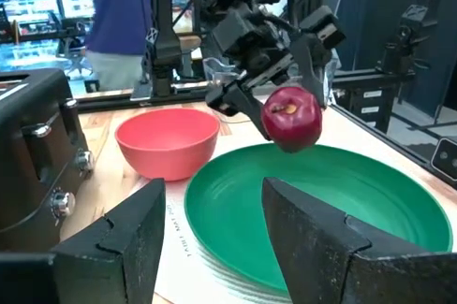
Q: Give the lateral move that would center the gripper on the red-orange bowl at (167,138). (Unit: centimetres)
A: 4.3 cm to the left
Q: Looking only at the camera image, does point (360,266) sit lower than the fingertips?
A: yes
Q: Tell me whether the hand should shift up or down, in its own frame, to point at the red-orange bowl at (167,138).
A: down
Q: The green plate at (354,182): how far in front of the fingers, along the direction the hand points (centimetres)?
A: about 25.0 cm
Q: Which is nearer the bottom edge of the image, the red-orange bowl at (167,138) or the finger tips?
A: the finger tips
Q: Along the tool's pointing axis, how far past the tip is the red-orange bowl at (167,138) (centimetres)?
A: about 38.7 cm
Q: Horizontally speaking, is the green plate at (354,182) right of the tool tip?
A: yes
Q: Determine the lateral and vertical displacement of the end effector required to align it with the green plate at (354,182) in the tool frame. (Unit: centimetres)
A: 20.6 cm to the right, 13.0 cm down
